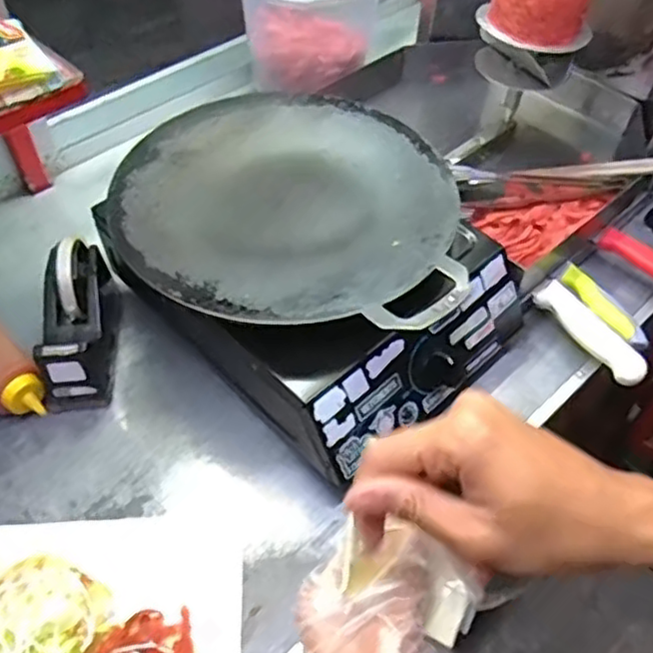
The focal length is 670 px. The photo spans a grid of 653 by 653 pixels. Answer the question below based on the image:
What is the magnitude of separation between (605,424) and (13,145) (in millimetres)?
1212

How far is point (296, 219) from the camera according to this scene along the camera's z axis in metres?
0.661

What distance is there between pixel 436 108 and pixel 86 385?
672mm

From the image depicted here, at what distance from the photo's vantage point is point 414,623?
0.318 meters

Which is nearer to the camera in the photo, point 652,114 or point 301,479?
point 301,479

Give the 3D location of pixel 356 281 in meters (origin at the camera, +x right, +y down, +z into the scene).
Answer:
(0.027, -0.040, 0.594)

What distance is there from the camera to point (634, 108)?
0.906 metres

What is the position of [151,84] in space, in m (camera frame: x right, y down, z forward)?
(-0.248, -0.343, 0.952)

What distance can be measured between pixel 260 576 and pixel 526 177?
0.562m

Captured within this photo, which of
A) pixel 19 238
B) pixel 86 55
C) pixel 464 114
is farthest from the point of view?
pixel 86 55

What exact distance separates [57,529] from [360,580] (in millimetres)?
376

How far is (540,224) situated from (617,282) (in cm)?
13.8

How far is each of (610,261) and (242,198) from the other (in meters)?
0.456

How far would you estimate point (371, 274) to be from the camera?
0.600 meters

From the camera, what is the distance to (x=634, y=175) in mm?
804

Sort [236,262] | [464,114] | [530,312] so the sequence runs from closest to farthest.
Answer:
[236,262] → [530,312] → [464,114]

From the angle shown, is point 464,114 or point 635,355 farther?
point 464,114

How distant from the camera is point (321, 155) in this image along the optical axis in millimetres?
723

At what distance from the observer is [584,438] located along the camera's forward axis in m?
1.421

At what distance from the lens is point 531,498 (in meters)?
0.289

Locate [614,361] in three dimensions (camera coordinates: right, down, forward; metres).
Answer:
(0.294, 0.036, 0.687)

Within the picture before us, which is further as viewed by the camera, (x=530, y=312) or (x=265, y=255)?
(x=530, y=312)

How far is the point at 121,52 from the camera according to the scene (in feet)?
3.756
